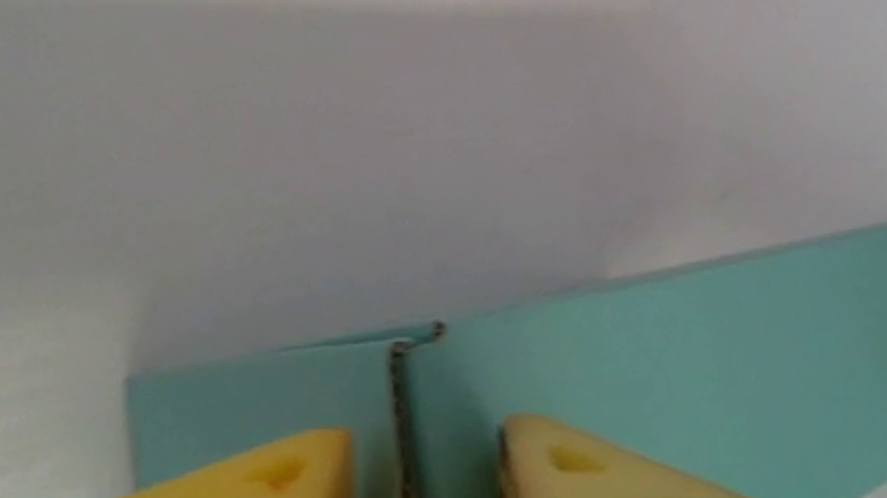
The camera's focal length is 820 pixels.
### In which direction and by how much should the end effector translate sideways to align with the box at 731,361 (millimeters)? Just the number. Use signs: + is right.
45

